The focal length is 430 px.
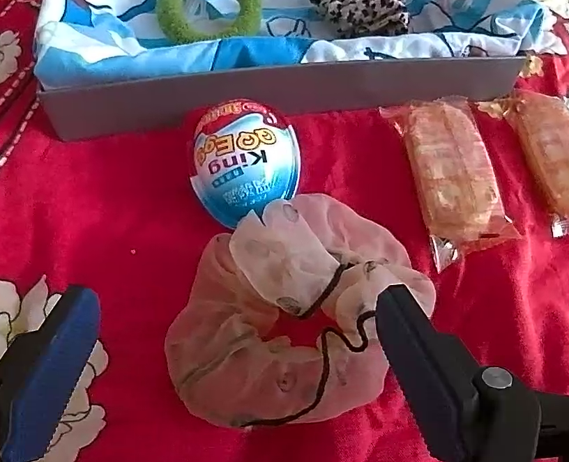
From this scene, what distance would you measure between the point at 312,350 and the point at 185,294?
0.07m

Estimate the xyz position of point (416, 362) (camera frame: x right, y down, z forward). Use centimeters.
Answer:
(3.0, 3.0, 9.2)

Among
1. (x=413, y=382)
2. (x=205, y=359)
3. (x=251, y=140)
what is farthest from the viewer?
(x=251, y=140)

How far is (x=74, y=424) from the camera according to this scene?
0.14 m

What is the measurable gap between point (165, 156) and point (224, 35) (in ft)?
0.29

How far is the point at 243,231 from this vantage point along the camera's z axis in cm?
15.6

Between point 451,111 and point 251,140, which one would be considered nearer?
point 251,140

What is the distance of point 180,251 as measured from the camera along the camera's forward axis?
0.634ft

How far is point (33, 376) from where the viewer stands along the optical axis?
73mm

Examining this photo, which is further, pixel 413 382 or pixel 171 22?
pixel 171 22

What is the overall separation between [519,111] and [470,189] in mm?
89

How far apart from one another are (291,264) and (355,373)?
0.145 feet

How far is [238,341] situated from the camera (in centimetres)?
15.0

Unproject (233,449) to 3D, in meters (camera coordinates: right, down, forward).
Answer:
(-0.017, 0.084, 0.149)

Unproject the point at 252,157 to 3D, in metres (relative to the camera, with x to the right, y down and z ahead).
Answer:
(-0.013, -0.031, 0.180)

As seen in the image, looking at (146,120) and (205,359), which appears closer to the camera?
(205,359)

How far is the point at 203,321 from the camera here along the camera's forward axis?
0.16 meters

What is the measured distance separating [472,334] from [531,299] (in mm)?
37

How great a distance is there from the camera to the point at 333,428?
0.505ft

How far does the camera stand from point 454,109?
0.715ft

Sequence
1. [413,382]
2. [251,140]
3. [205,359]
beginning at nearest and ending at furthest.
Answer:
[413,382]
[205,359]
[251,140]

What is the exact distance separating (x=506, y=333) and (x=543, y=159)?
104 millimetres

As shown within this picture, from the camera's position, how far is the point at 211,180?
0.18 meters
